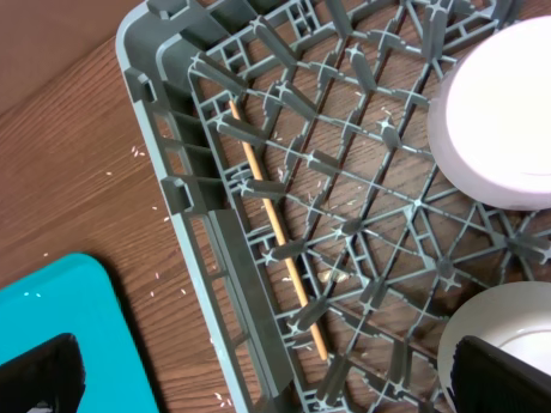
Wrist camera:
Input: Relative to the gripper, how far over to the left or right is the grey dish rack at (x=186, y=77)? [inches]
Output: 3.1 to the left
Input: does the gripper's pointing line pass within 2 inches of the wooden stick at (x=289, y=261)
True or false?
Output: False
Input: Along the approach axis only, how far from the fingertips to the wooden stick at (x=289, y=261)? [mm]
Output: 215
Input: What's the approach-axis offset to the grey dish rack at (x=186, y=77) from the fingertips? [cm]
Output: 32.2
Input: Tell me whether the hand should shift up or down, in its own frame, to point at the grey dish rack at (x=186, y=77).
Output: up
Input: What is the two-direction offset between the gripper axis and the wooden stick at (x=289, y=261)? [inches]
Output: 0.7 to the right, 4.1 down
